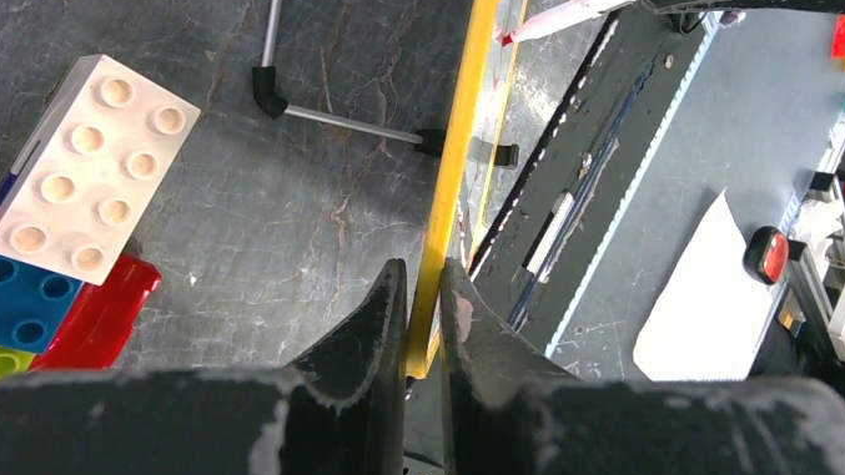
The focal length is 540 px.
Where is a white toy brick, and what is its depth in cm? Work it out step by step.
Pixel: (107, 139)
Endpoints: (34, 264), (142, 77)
Apparent span = sqrt((142 - 34)^2 + (264 - 77)^2) = 216 px
Physical span: about 6.2 cm
Depth = focal length * physical span / apparent span = 540 * 6.2 / 216 = 15.5 cm
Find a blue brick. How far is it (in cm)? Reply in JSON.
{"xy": [4, 304], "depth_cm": 16.6}
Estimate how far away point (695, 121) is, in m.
0.524
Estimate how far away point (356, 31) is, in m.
0.286
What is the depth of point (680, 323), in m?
0.581
